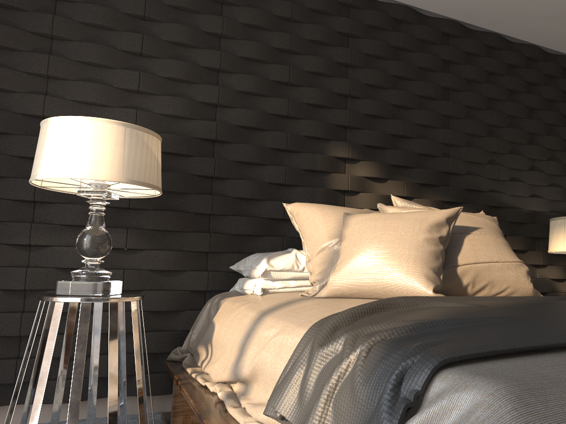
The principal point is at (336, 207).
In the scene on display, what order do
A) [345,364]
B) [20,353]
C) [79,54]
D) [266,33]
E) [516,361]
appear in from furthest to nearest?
[266,33], [79,54], [20,353], [345,364], [516,361]

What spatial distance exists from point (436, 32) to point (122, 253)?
246 cm

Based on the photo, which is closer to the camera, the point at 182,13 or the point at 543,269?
the point at 182,13

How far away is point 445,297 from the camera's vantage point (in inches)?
59.4

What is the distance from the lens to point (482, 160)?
341cm

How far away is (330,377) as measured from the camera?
3.32 ft

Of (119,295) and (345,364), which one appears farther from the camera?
(119,295)

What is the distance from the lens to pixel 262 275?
7.04 feet

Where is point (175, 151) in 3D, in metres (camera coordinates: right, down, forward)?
(-0.82, -0.29, 2.49)

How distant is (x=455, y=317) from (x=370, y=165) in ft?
6.32

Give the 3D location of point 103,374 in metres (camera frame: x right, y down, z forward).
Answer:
(-1.08, 0.78, 2.25)

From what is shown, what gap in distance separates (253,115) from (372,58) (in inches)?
36.7

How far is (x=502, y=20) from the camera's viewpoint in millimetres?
3433

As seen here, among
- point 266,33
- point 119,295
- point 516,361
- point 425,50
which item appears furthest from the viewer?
point 425,50

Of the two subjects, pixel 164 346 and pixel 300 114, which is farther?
pixel 300 114

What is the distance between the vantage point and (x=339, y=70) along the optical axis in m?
3.00

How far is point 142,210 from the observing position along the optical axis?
243 cm

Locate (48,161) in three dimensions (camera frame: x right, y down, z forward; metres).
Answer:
(-1.00, -0.16, 1.70)

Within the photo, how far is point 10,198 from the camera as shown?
7.13 ft

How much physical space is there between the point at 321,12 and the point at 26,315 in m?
2.27

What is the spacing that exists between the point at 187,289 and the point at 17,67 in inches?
51.2

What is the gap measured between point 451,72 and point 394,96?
22.4 inches

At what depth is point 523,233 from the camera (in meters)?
3.55
